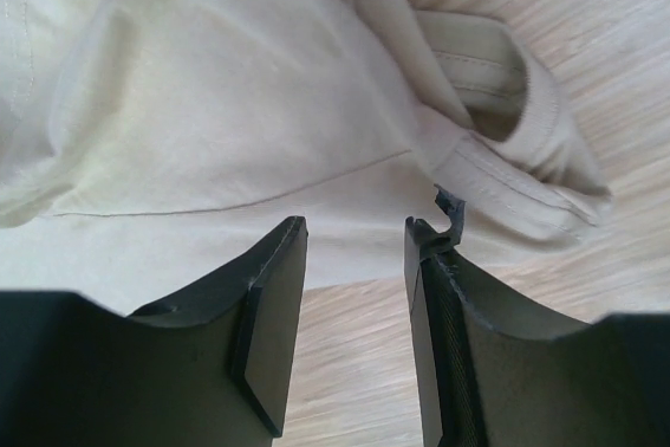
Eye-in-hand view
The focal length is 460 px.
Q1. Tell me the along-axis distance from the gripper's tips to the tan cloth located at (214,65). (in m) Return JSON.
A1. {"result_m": 0.06}

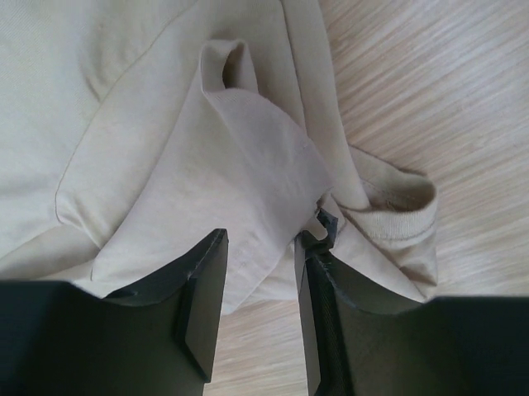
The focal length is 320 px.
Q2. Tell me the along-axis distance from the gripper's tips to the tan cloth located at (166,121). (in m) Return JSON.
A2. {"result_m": 0.06}

